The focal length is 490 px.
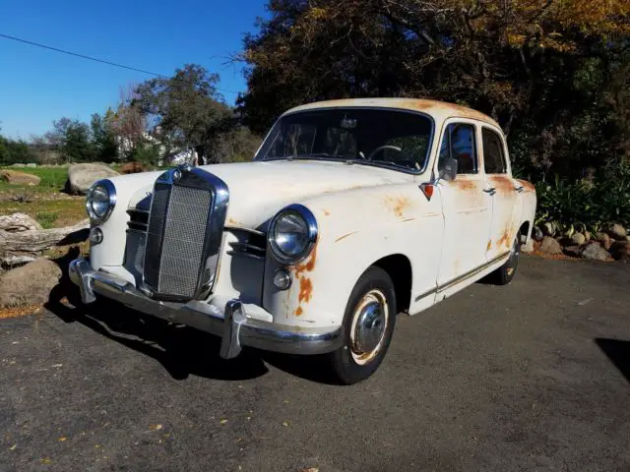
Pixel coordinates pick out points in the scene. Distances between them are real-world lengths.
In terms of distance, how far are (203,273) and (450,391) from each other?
1785 mm

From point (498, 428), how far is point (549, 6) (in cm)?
834

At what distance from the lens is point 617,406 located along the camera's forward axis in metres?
3.13

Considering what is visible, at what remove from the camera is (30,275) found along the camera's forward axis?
453 centimetres

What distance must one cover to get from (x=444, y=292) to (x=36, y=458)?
2894 mm

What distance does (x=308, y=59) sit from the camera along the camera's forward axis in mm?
11633

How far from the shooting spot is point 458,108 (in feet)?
14.6

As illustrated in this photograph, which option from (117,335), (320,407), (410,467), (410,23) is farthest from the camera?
(410,23)

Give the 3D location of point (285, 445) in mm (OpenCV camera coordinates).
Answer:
(-151, 1096, 2557)

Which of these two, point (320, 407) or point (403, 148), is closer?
point (320, 407)

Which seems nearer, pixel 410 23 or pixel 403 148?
pixel 403 148

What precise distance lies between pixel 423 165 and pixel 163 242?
2022 mm

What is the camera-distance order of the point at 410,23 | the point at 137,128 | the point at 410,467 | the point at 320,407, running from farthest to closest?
the point at 137,128 > the point at 410,23 > the point at 320,407 > the point at 410,467

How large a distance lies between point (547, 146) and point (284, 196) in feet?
29.1

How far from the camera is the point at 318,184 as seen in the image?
3.33m

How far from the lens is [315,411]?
2.89 m

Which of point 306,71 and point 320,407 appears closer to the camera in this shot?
point 320,407

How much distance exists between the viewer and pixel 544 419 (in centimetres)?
294

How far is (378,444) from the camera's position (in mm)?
2602

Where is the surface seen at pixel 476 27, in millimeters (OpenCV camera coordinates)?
(3057, -3949, 9258)

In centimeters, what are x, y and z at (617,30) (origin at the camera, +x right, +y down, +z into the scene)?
(549, -372, 889)

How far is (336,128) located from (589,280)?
4.40 metres

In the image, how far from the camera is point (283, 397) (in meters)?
3.04
